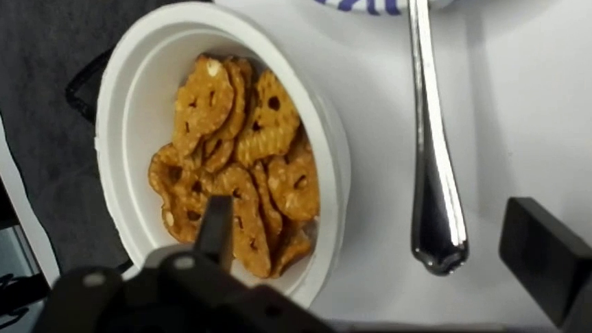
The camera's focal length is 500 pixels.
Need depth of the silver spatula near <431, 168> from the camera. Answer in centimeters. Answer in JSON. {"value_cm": 16.2}
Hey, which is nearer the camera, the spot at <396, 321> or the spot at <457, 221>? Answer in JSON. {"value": "spot at <457, 221>"}
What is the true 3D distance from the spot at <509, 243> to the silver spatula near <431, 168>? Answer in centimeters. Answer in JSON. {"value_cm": 3.3}
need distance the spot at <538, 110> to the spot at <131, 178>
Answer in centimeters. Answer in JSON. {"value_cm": 20.2}
